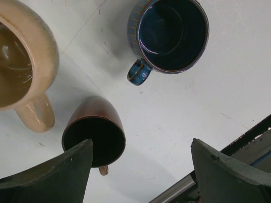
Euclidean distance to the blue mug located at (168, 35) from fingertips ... 0.162 metres.
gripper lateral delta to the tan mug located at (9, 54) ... Left 0.154 metres.
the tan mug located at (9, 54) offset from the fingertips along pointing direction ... 0.119 metres.
